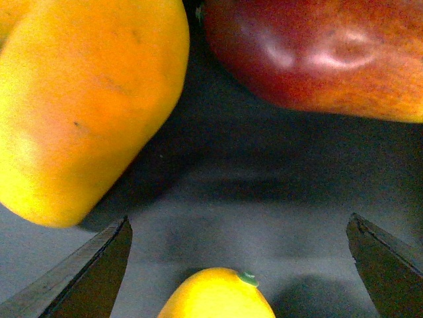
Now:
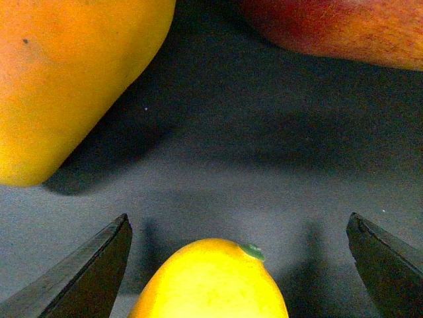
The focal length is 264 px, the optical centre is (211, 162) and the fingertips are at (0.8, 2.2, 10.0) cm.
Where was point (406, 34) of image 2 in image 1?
[371, 99]
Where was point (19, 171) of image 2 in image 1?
[62, 216]
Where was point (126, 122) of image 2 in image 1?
[144, 172]
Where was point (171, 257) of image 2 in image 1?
[182, 285]
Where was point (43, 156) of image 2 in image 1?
[81, 204]
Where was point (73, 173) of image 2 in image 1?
[101, 215]
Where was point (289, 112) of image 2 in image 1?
[283, 155]
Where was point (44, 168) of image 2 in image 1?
[81, 213]
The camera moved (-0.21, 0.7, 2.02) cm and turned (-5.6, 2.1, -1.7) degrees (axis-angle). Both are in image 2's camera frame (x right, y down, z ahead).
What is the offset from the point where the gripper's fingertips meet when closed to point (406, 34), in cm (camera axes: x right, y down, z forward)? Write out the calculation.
In image 1: (371, 99)
Lens distortion: small
Corrected for the turn = (371, 99) rotated by (5.6, -2.1, 1.7) degrees = (364, 77)
Disparity in y = 77 - 34 = 43 px
Pixels from centre = 77 - 162 = -85 px
Depth = (focal length · move down - pixels from centre · move ahead) / disparity = (264 · 0.7 - (-85) · 2.02) / 43 = (184.8 - (-171.7)) / 43 = 356.5 / 43 = 8.3 cm
Right of the camera = (x - centre x) · depth / focal length = (406 - 211) · 8.3 / 264 = 6.1 cm
Down from the camera = (y - centre y) · depth / focal length = (34 - 162) · 8.3 / 264 = -4.0 cm
Offset = (right, down, depth) - fingertips = (6.1, -4.0, 8.3) - (0.8, 2.2, 10.0) = (5.3, -6.2, -1.7) cm
Between the fingers? no
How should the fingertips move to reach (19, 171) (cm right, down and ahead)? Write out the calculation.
In image 1: (62, 216)
Lens distortion: small
Corrected for the turn = (62, 216) rotated by (5.6, -2.1, 1.7) degrees = (50, 186)
Disparity in x = 50 - 19 = 31 px
Pixels from centre = 50 - 211 = -161 px
Depth = (focal length · move right - pixels from centre · move ahead) / disparity = (264 · (-0.21) - (-161) · 2.02) / 31 = (-55.44 - (-325.22)) / 31 = 269.78 / 31 = 8.7 cm
Right of the camera = (x - centre x) · depth / focal length = (19 - 211) · 8.7 / 264 = -6.3 cm
Down from the camera = (y - centre y) · depth / focal length = (171 - 162) · 8.7 / 264 = 0.3 cm
Offset = (right, down, depth) - fingertips = (-6.3, 0.3, 8.7) - (0.8, 2.2, 10.0) = (-7.1, -1.9, -1.3) cm
Between the fingers? no
